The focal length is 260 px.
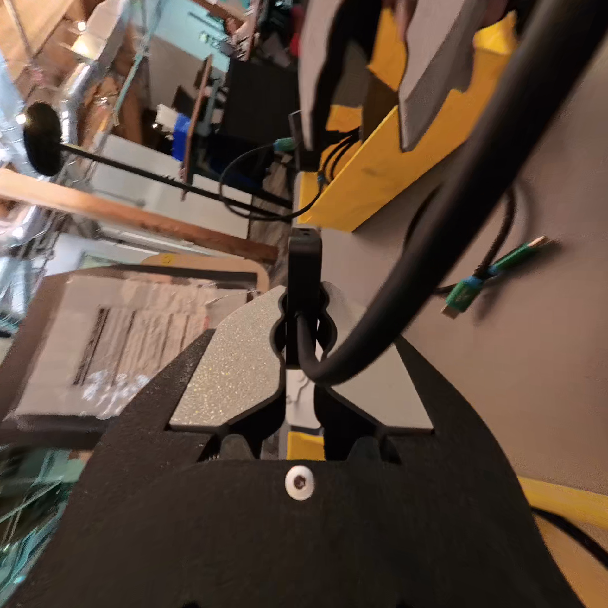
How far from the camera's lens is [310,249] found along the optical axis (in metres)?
0.099

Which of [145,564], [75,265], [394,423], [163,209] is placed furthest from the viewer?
[163,209]

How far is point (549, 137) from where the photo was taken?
0.216 metres

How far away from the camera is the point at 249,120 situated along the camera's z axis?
1.298 metres

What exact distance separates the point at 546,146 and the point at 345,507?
311 mm

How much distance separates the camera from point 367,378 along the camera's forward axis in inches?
3.00

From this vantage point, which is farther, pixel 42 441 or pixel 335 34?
pixel 42 441

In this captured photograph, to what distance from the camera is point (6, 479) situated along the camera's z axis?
4213 mm

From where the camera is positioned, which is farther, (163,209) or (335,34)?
(163,209)

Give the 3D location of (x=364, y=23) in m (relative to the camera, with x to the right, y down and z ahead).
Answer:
(0.036, -0.164, 0.149)

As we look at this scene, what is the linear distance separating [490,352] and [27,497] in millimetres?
7366

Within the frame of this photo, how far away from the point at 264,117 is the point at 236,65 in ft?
1.043

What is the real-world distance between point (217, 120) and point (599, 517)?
5.199 meters

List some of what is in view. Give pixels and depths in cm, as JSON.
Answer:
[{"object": "black HDMI switch", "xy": [304, 260], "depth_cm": 10.0}, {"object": "grey table", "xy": [493, 378], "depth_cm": 21.8}, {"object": "yellow bin", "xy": [378, 171], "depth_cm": 32.6}]

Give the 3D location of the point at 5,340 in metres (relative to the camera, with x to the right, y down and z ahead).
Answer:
(-2.556, 0.311, 2.185)

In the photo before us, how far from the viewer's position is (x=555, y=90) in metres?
0.031

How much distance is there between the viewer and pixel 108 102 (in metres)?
4.194

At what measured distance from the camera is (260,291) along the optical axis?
43.3 cm
